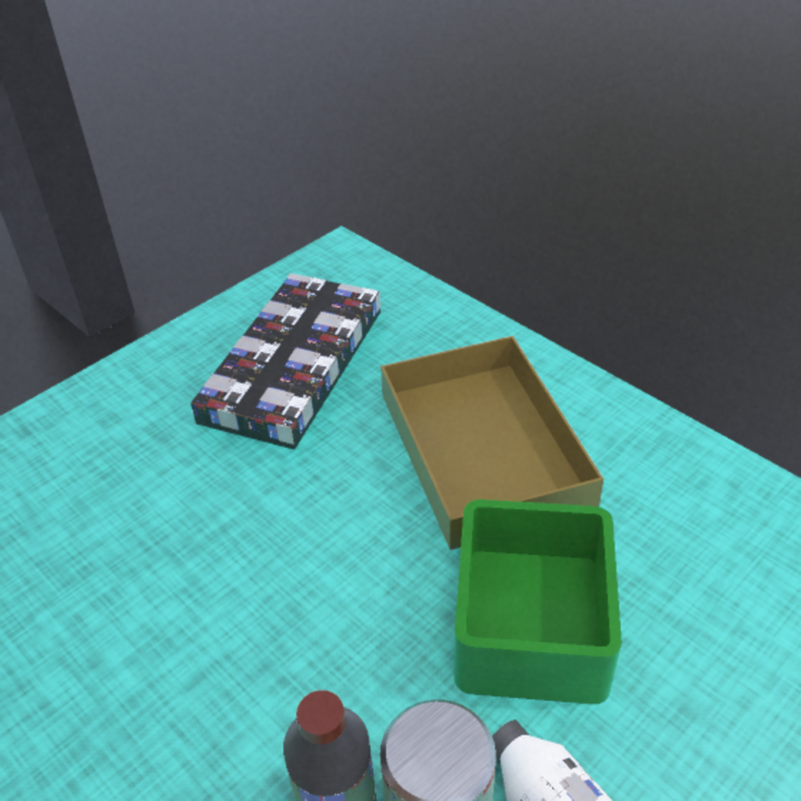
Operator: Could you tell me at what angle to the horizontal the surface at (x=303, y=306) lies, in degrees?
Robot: 0
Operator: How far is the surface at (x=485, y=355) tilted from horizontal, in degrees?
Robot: 90
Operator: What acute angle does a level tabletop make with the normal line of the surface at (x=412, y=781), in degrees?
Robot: 90
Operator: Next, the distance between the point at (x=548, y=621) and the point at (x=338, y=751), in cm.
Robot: 25
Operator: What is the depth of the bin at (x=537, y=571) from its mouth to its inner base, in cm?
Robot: 6
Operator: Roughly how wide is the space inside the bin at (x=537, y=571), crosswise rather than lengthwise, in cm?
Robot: 11
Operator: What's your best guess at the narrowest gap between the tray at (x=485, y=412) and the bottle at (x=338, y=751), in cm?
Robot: 22
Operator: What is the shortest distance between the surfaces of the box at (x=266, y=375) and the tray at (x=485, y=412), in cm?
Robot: 5
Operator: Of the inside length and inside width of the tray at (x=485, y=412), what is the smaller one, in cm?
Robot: 14
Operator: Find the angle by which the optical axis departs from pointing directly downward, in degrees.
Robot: 47
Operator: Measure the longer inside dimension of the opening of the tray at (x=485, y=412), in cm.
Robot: 21
